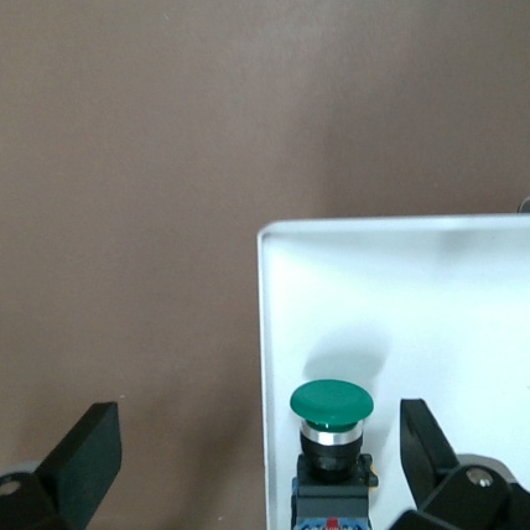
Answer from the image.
the button at (330, 405) offset from fingertips along pointing direction	4 cm
the button at (330, 405) lateral offset from jaws	Right: 3 cm
